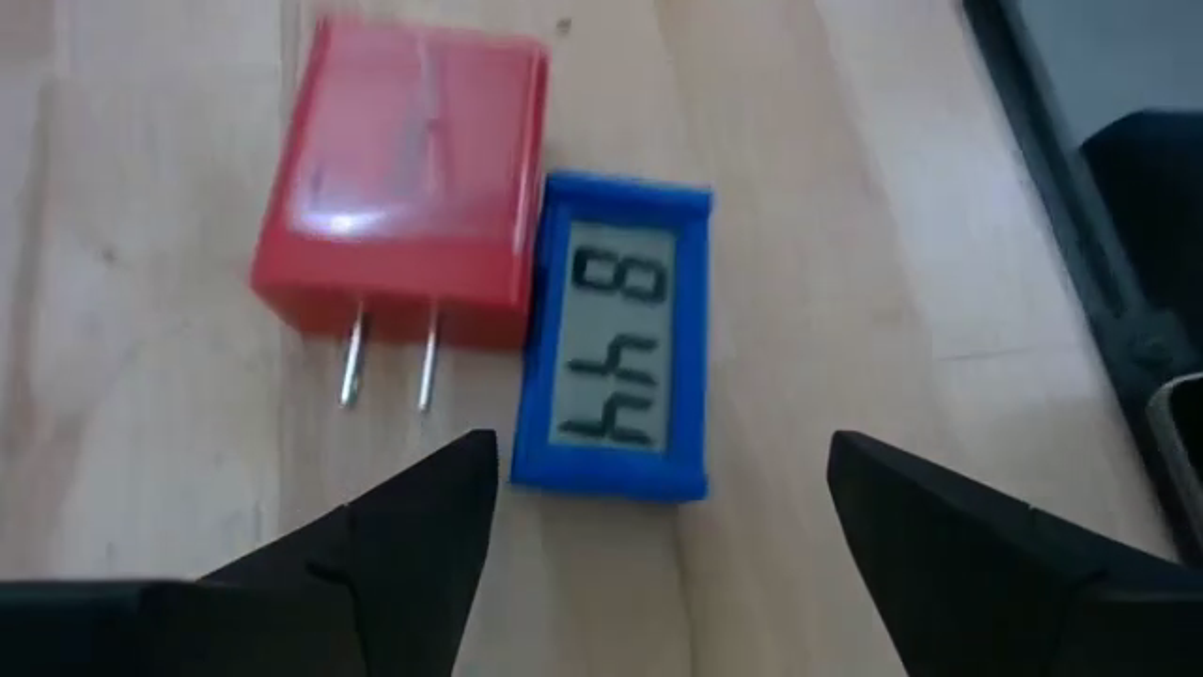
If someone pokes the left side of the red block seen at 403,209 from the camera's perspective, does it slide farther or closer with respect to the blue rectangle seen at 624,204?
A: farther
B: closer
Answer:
B: closer
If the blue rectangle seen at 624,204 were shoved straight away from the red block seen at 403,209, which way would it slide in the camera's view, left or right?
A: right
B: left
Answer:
A: right
